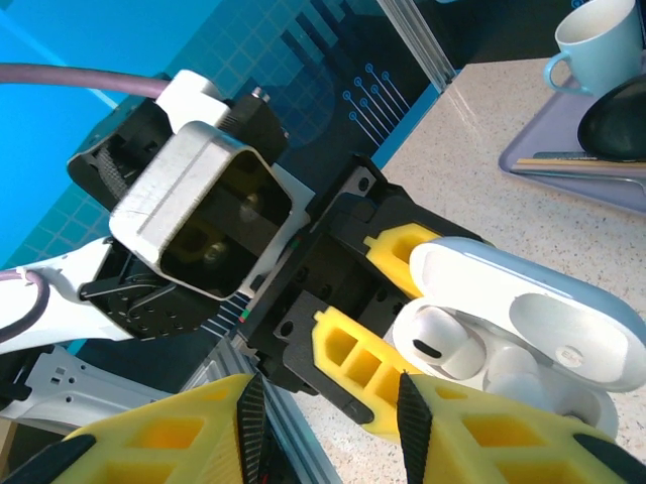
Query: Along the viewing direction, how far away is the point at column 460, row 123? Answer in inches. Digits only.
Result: 28.3
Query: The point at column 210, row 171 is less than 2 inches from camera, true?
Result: no
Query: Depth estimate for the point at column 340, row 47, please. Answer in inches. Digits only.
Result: 30.3
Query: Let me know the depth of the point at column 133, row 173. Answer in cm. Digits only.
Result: 17.4
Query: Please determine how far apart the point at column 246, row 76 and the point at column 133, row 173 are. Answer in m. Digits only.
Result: 0.605
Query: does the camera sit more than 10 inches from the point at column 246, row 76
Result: yes
